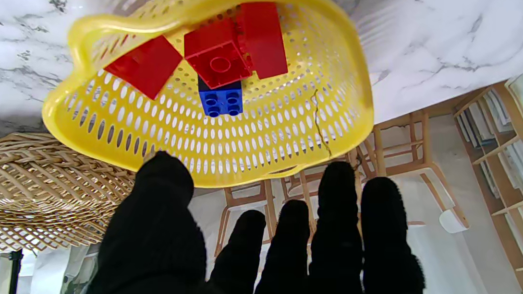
Q: Please state how far the yellow plastic basket at [252, 146] has to travel left/right, up/down and forward/back, in directions relative to the camera, to get to the blue block at [221, 99].
1) left: 0.022 metres / up: 0.032 metres / back: 0.040 metres
2) right: 0.022 metres / down: 0.032 metres / back: 0.040 metres
3) right: 0.022 metres / up: 0.032 metres / back: 0.040 metres
4) left: 0.022 metres / down: 0.032 metres / back: 0.040 metres
A: 1
Q: With the red block at [212, 54] as the reference, is the yellow plastic basket at [252, 146] down or up on screen?
1) down
2) up
A: 1
Q: When the yellow plastic basket at [252, 146] is moved over to the red block at [212, 54], does it end up farther from the camera or closer to it?
1) farther
2) closer
A: 2
